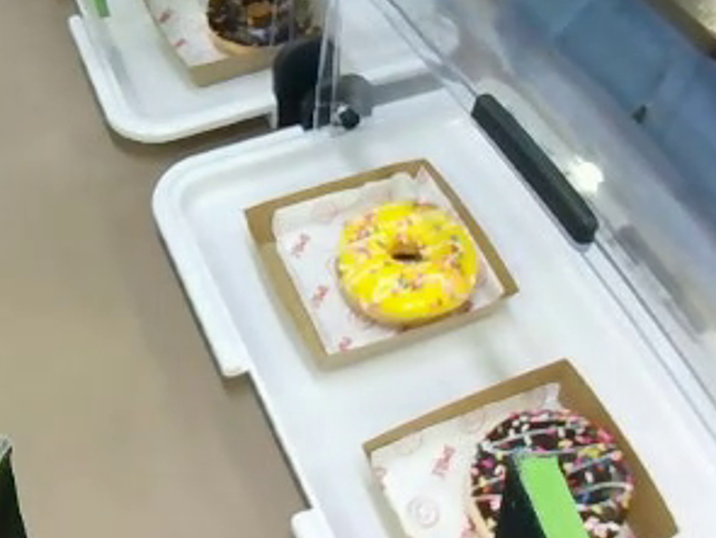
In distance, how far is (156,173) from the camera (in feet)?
2.11

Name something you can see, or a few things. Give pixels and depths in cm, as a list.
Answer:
- worktop (18,226): 60.5 cm

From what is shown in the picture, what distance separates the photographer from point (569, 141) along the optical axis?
409 millimetres

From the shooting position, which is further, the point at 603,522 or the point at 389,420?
the point at 389,420

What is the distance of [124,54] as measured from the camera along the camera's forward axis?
0.72m

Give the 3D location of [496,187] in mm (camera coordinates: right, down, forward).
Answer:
(105, -60, 653)

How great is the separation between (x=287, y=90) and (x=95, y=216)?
0.17 m

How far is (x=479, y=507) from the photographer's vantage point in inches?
18.53

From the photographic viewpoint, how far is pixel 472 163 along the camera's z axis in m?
0.67

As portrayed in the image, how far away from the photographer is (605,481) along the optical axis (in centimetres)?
47.2

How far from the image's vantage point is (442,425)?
509mm

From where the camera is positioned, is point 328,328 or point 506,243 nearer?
point 328,328

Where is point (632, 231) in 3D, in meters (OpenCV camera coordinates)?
(0.121, -0.015, 0.376)

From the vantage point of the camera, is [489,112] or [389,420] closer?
[489,112]

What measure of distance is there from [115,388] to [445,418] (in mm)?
203

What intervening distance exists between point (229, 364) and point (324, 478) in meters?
0.09

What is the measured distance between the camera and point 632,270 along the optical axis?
0.36 meters

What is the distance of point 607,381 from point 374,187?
20.9 cm
